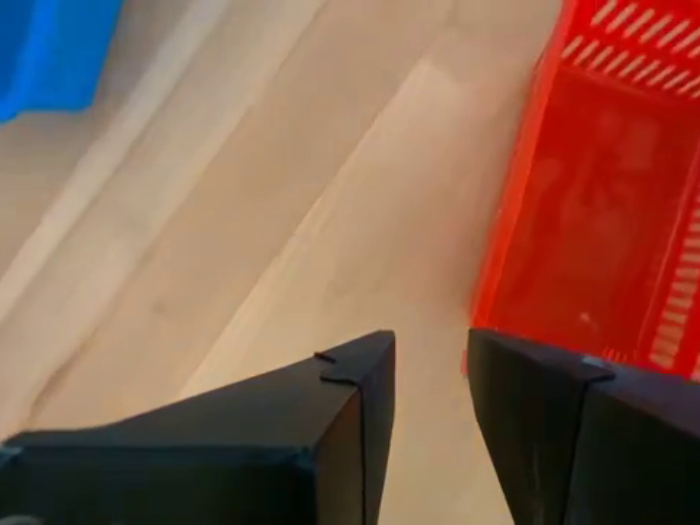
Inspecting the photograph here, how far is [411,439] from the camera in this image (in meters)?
0.233

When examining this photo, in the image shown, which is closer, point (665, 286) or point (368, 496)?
point (368, 496)

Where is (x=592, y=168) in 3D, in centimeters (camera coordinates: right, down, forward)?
(11.7, -4.5, 21.9)

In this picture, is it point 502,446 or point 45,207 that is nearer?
point 502,446

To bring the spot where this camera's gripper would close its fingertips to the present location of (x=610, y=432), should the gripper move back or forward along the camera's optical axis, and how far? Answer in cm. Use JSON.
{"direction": "back", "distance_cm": 6.0}

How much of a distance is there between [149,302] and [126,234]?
33 millimetres

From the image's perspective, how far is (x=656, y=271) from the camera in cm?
22.4

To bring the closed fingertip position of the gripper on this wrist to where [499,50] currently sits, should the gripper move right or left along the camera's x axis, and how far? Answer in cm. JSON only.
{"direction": "right", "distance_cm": 5.1}

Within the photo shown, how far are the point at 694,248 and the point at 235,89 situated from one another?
0.747 feet

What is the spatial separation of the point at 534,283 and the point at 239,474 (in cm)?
21.4

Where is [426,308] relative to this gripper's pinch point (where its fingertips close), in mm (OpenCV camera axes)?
(19, 3, 118)

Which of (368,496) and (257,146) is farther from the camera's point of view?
(257,146)

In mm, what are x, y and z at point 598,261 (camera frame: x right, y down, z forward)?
(122, 0, 223)

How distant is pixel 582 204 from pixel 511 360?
0.174 metres

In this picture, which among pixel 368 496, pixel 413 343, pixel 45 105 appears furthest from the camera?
pixel 413 343

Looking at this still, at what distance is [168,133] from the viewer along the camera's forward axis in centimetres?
21.9

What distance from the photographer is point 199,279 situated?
225 millimetres

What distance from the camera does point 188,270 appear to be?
8.85 inches

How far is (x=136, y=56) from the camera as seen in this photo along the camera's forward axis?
21.5 cm

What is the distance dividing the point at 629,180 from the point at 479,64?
0.092 m

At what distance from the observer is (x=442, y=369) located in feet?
0.754

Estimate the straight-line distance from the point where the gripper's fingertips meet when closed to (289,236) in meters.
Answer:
0.128

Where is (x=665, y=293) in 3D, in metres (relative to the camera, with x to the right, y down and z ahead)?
(0.157, 0.016, 0.221)

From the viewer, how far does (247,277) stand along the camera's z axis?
22.5cm

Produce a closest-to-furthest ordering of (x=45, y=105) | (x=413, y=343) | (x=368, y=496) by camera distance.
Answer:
(x=368, y=496) < (x=45, y=105) < (x=413, y=343)

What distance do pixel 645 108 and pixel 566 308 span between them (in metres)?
0.104

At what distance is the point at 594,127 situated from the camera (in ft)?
0.713
